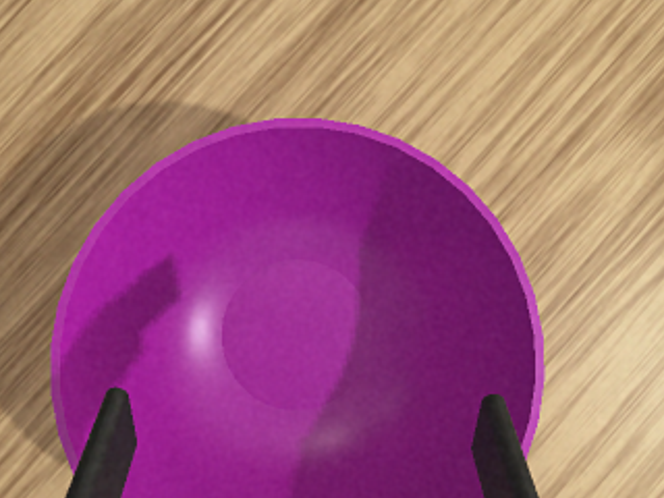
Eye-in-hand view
### Compute the norm of the vector from the bowl at (297, 360) to point (351, 63).
Straight line: 13.3 centimeters.

### Tell me the distance from the viewpoint to the bowl at (297, 360).
26.7 centimeters or so.

### Quick one: depth of point (152, 303)?
Maybe 24.4 centimeters.

### From the camera, how far is point (351, 63)?
27.2 centimeters from the camera.

